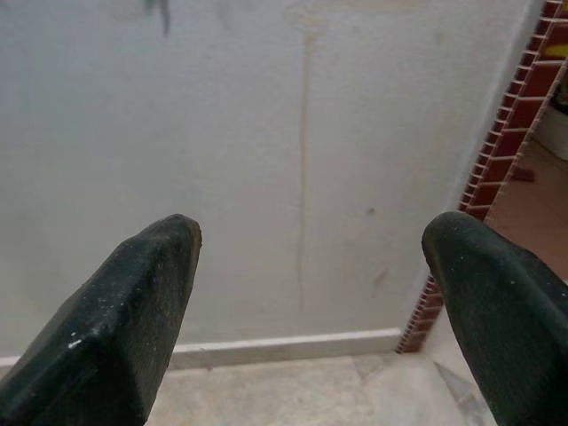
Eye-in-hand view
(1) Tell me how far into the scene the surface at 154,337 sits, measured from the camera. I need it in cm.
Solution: 7.0
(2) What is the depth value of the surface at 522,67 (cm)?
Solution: 50.3
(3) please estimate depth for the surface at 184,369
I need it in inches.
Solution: 35.5
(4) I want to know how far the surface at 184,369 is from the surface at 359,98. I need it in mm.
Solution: 771
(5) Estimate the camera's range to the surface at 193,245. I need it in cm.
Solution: 9.6
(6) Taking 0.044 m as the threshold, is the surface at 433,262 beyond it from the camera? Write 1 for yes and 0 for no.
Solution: 1
